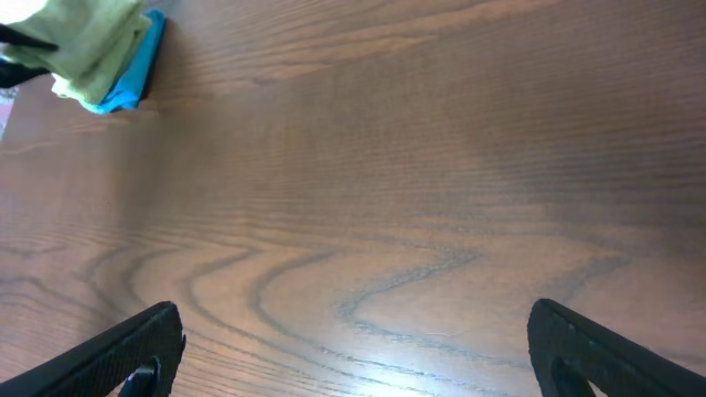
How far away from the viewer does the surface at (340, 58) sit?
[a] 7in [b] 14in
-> b
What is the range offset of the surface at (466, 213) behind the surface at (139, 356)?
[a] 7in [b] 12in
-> a
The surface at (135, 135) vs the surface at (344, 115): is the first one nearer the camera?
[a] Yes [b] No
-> b
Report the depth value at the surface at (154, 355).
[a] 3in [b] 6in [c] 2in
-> a
